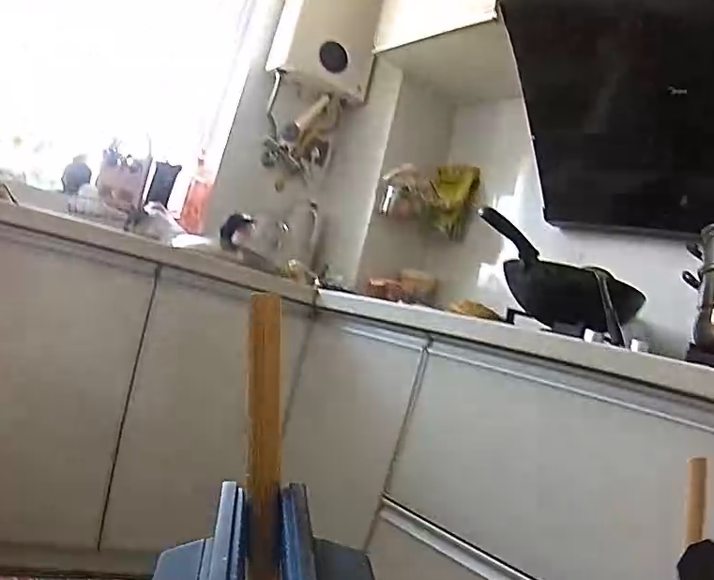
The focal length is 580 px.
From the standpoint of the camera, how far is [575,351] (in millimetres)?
849

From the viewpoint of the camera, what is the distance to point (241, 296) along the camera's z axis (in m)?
1.295

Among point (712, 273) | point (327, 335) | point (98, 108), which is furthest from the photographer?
point (98, 108)

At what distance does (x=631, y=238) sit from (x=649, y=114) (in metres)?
0.336

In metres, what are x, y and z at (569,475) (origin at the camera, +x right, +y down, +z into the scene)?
(0.333, 0.271, 0.816)

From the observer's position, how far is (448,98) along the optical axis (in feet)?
6.460

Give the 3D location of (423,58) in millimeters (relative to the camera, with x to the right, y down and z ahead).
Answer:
(226, -727, 1718)

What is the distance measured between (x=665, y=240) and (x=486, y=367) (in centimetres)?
70.2

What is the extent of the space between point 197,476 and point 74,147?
1.083 m

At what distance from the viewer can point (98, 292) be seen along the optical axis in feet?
3.569

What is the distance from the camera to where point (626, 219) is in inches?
54.01

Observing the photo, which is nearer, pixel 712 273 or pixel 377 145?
pixel 712 273

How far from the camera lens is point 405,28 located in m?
1.659

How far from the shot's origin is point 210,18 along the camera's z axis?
1.895 m

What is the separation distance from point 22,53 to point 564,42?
157.5 centimetres

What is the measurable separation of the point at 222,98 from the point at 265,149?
241 millimetres

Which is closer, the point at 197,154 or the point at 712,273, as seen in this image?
the point at 712,273

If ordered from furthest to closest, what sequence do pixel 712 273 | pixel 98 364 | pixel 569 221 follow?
pixel 569 221 → pixel 98 364 → pixel 712 273

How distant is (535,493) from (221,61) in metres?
1.739

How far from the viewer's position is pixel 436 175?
195.8cm

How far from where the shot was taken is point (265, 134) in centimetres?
188.1

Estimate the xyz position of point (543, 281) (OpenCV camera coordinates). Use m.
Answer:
(0.382, -0.025, 1.143)

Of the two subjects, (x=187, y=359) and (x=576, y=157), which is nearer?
(x=187, y=359)
